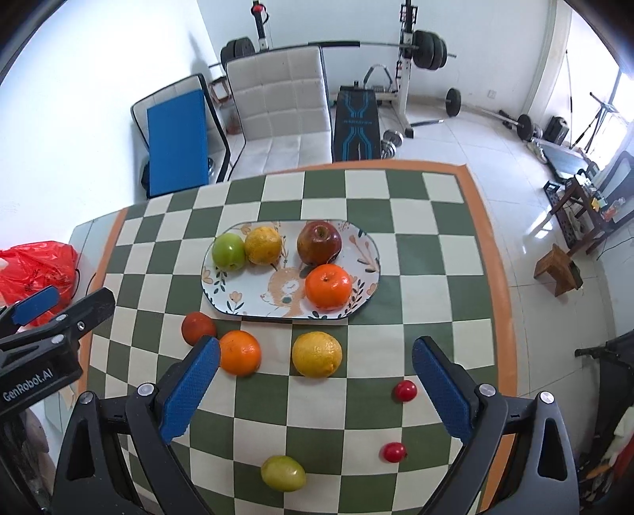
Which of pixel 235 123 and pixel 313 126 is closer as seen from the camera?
pixel 313 126

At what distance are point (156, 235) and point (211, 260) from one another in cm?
19.4

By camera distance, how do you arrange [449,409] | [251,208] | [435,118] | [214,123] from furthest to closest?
[435,118] > [214,123] > [251,208] > [449,409]

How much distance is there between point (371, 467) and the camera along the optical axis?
0.24m

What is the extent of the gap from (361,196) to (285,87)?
2.367ft

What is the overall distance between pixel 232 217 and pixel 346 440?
0.42m

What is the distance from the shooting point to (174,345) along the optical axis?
0.34m

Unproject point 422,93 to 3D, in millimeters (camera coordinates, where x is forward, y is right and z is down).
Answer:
(1623, 971, -1580)

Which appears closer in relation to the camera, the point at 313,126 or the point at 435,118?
the point at 313,126

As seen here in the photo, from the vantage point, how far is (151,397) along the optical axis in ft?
0.20

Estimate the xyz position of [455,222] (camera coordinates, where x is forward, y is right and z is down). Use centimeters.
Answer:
(37.9, 25.0, -8.1)

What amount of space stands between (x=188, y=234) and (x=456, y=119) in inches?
89.36

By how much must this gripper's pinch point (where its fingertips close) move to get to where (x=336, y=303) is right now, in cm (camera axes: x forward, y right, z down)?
(17.6, 2.5, 0.8)

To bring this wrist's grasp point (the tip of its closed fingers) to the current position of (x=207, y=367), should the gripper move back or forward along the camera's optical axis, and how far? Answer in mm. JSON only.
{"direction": "back", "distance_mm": 34}

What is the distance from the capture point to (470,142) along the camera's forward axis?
145.7 centimetres

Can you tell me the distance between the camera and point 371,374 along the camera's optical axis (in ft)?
0.99

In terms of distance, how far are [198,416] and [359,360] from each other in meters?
0.26

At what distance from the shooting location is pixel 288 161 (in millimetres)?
902

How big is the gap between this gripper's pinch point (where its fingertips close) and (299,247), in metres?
0.21

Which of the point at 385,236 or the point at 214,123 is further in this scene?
the point at 214,123

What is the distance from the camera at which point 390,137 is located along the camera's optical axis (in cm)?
139.0

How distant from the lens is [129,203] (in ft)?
2.79

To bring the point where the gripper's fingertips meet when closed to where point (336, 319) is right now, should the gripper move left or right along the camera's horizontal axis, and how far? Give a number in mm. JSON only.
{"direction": "right", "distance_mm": 26}

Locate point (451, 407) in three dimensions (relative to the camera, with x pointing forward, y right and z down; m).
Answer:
(0.067, 0.048, 0.049)

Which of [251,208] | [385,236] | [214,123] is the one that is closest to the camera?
[385,236]

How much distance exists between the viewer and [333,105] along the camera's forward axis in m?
1.71

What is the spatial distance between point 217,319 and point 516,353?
0.48 meters
